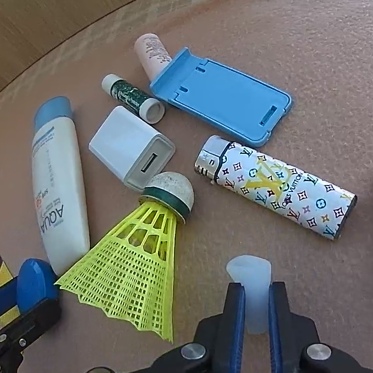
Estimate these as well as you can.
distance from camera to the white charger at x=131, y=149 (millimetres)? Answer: 170
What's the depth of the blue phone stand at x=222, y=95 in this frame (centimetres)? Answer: 16.4
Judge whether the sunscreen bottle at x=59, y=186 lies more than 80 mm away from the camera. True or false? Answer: true
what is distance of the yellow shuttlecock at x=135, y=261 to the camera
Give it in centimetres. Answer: 12.4
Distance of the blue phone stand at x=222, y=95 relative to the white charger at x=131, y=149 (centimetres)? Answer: 5.8
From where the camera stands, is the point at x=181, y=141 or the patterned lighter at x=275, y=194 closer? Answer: patterned lighter at x=275, y=194
